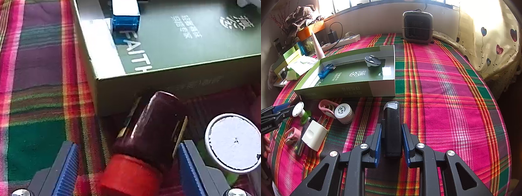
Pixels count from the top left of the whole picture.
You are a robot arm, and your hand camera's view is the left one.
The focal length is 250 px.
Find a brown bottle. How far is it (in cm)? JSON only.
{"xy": [154, 131], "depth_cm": 11.6}
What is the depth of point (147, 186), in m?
0.106
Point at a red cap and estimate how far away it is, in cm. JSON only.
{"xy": [129, 178], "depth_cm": 10.5}
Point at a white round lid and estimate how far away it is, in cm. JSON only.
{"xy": [235, 143], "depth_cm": 11.3}
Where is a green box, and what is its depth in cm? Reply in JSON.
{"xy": [208, 82], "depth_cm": 15.4}
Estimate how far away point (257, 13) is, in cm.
24.4
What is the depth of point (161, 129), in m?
0.118
